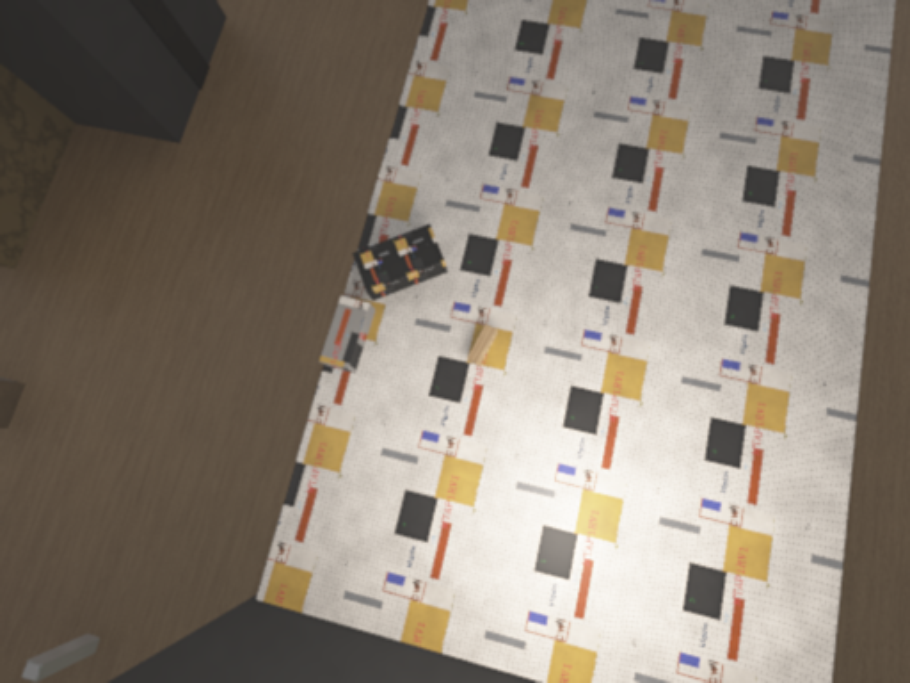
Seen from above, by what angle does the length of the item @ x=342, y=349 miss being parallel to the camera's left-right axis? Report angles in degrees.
~74 deg
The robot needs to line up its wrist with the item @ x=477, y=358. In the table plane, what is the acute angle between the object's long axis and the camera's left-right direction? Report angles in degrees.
~61 deg
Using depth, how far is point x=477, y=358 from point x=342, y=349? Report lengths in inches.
~10 in
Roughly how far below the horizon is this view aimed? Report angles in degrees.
~77 deg
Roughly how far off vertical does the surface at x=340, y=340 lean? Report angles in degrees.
~90 deg
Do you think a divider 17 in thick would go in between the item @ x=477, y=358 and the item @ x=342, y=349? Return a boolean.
false
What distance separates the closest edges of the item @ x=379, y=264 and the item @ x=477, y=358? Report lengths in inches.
~6 in
